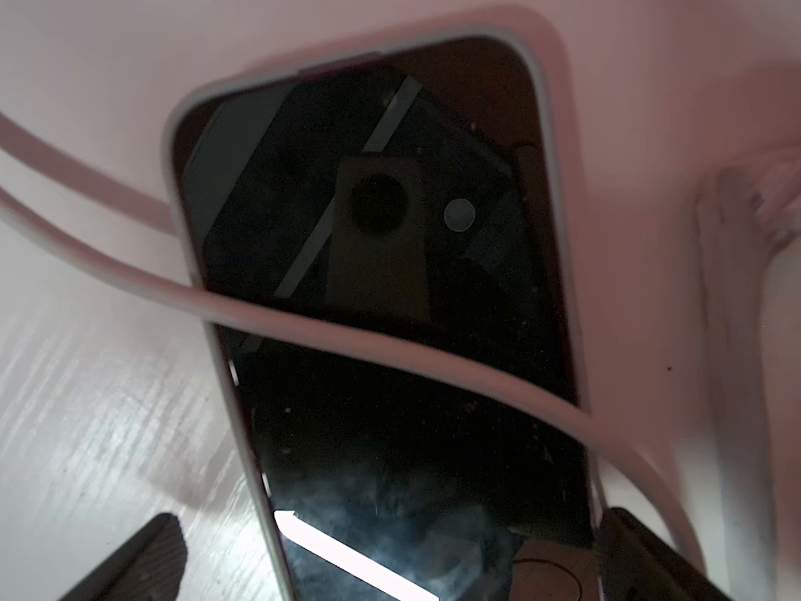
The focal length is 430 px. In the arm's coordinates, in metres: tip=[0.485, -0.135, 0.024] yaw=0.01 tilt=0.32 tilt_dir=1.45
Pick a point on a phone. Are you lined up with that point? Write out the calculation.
Phone: pixel (397, 509)
Where the gripper would land: (389, 510)
Gap right in the image ≈ 0.001 m
Gap up in the image ≈ 0.000 m
Image right, in the arm's axes = (cos(yaw), sin(yaw)) = (cos(0.01), sin(0.01)) = (1.000, 0.010)
Image up, in the arm's axes = (-sin(yaw), cos(yaw)) = (-0.010, 1.000)
Move = gap right × image right + gap up × image up = 0.001 × (1.000, 0.010) + 0.000 × (-0.010, 1.000) = (0.001, 0.000) m
Target = tip + move = (0.485, -0.135) + (0.001, 0.000) = (0.486, -0.135) m
Length of the move = √(0.001² + 0.000²) = 0.001 m
Lined up (within 0.02 m)? 0.001 < 0.02, so yes
